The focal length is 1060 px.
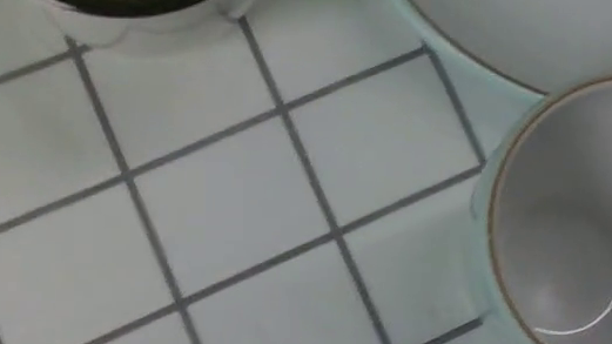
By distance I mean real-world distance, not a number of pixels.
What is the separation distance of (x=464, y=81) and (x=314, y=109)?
0.045m

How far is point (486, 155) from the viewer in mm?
307

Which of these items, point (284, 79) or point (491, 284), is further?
point (284, 79)

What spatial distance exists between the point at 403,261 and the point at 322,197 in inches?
1.15

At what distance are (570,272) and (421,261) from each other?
4.3cm

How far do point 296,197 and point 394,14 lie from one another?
62 millimetres

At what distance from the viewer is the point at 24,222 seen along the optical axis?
295 millimetres

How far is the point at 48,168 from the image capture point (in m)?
0.298

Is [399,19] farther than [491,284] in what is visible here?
Yes

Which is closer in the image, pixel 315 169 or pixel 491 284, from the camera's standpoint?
pixel 491 284

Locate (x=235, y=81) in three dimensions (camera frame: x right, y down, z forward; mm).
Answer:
(-20, -26, 306)

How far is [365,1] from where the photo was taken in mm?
313

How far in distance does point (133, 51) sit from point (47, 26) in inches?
1.17

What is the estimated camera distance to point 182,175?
0.985ft

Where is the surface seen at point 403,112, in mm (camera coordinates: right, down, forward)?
(28, -17, 307)

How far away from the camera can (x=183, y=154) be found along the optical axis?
11.86 inches

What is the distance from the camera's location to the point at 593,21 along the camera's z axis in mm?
306

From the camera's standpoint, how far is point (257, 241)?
298 mm

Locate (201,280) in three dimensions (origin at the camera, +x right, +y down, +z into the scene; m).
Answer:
(-0.029, 0.030, 0.295)

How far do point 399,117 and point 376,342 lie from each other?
65mm

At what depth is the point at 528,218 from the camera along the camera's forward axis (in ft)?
0.993
